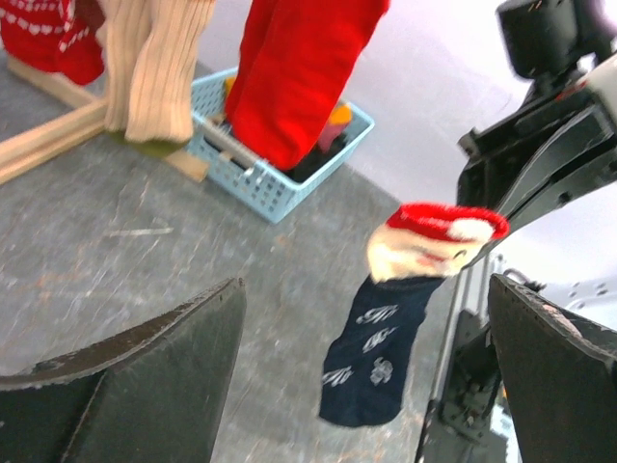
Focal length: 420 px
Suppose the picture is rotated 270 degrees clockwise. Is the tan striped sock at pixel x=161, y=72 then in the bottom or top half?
Bottom

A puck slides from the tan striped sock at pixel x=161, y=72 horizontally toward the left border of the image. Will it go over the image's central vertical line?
No

